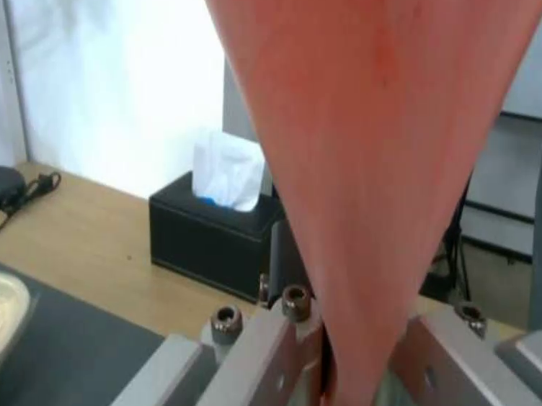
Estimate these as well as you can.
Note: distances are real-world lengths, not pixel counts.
The point at [188, 258] lies at a distance from the point at [192, 322] of about 94mm.
Checking the point at [139, 353] against the point at [188, 258], the farther from the camera turns out to be the point at [188, 258].
A straight line from the point at [190, 228] to the point at [101, 278] would be 157mm long.
By my estimate, the point at [192, 322] is 518mm from the camera.
